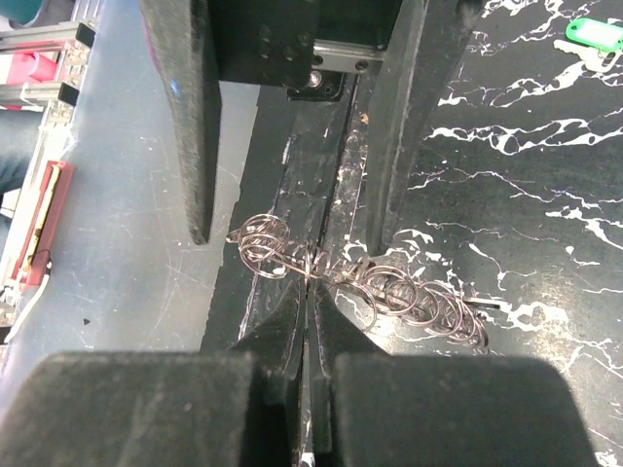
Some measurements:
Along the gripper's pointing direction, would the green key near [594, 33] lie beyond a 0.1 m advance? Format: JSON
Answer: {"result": true}
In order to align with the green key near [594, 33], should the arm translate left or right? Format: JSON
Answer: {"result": "right"}
